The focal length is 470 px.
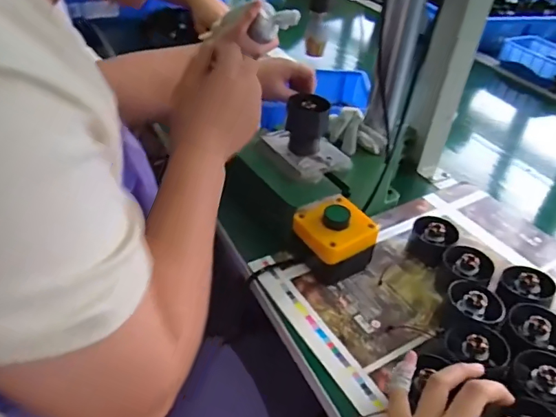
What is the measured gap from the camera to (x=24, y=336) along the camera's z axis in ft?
0.807

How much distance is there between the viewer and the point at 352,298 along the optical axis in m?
0.479

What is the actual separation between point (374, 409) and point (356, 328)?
0.274 ft

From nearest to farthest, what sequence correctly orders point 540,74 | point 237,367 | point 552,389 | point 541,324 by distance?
point 552,389
point 541,324
point 237,367
point 540,74

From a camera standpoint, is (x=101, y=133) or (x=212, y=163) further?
(x=212, y=163)

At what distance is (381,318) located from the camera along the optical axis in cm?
46.1

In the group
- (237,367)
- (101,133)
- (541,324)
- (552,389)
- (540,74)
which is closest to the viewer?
(101,133)

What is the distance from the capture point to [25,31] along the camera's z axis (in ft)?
0.787

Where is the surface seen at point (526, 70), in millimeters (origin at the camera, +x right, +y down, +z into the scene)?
(510, -284, 967)

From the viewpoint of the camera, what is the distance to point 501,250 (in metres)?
0.552

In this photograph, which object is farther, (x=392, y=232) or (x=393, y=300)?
(x=392, y=232)

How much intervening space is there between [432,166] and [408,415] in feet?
1.339

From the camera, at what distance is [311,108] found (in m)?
0.539

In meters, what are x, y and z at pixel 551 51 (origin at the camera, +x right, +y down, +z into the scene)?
(0.583, -0.335, 1.003)

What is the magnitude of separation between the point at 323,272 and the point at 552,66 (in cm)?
74.9

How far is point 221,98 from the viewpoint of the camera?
0.444 meters

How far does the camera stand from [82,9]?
1.024 metres

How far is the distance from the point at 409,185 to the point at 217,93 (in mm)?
343

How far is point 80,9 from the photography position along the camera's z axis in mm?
1023

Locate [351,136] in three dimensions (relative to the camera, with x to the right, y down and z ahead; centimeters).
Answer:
(9.3, -9.1, 59.5)

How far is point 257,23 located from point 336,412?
661mm

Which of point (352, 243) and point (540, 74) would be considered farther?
point (540, 74)

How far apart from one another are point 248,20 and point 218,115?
42.9 centimetres
